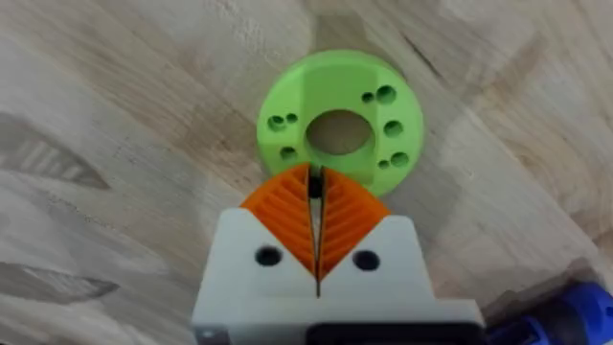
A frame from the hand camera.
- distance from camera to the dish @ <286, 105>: 7.7 in
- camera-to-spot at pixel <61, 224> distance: 9.7 in
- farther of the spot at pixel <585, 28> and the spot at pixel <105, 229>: The spot at pixel <105, 229>
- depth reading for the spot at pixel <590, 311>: 9.5 in
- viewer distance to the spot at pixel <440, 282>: 10.6 in
